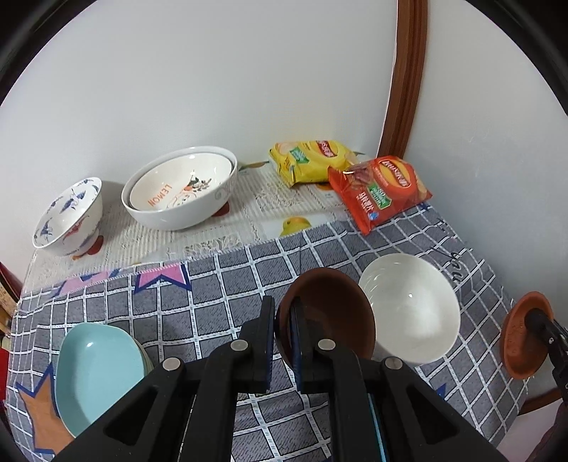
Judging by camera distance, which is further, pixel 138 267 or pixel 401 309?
pixel 138 267

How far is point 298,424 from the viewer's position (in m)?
0.151

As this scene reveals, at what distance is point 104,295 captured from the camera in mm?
216

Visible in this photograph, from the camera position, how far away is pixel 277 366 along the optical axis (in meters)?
0.192

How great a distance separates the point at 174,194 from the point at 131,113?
0.187 meters

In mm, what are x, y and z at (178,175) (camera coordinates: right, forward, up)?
(-194, 367, 137)

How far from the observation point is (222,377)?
60 millimetres

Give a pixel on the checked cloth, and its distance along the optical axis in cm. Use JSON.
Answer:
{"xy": [220, 284], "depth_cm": 24.9}

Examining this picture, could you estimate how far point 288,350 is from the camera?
101 millimetres

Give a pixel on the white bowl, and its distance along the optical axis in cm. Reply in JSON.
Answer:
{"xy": [412, 306], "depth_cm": 21.0}

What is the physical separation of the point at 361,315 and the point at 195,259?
0.213 meters

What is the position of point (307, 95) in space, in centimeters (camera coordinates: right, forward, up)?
(5.6, 37.9, 32.3)

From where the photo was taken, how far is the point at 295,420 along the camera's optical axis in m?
0.154

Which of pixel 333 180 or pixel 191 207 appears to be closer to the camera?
pixel 191 207

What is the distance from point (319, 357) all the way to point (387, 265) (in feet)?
0.565

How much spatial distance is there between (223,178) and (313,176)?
0.156 meters

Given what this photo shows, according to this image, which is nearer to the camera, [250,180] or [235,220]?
[235,220]

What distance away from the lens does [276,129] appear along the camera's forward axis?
0.416 m

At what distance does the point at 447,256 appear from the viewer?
272 mm
